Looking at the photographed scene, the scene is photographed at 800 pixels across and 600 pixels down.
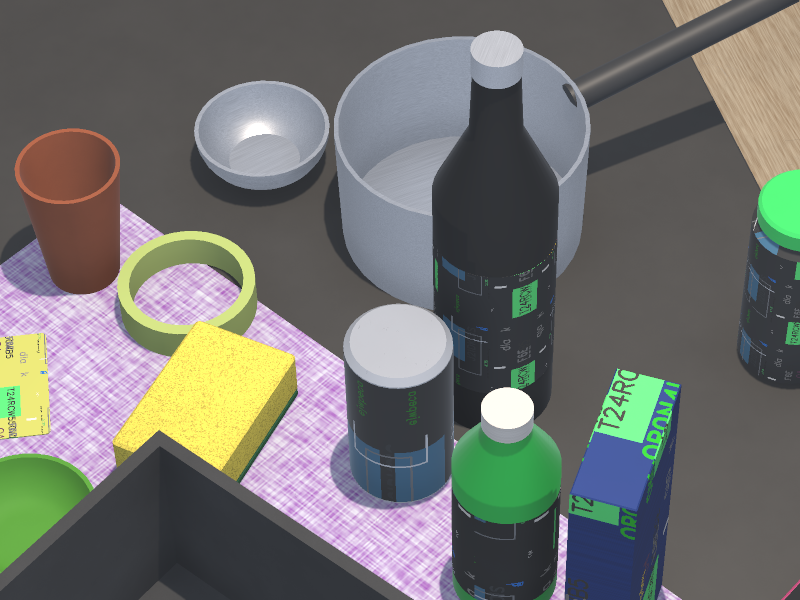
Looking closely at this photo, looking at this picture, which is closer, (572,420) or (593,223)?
(572,420)

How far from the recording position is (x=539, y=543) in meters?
1.493

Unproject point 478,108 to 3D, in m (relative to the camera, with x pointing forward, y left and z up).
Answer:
(1.458, -0.045, 0.109)

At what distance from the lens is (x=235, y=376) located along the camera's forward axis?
162.1 centimetres

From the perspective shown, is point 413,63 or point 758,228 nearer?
point 758,228

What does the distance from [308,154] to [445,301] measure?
26.8cm

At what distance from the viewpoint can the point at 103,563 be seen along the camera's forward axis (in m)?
1.497

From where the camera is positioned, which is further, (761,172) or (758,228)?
(761,172)

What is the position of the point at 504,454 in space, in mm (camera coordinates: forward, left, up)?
(1445, -59, -87)

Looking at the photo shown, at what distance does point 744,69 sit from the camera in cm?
286.3

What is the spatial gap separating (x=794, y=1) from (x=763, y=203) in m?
0.222

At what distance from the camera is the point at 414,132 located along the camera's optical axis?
70.76 inches

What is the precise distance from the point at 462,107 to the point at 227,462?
0.349 m

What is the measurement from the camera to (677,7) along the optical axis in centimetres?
293.3

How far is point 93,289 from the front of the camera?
1.719 m

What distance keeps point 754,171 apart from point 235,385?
1.257 metres

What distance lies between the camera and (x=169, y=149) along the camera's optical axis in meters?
1.813
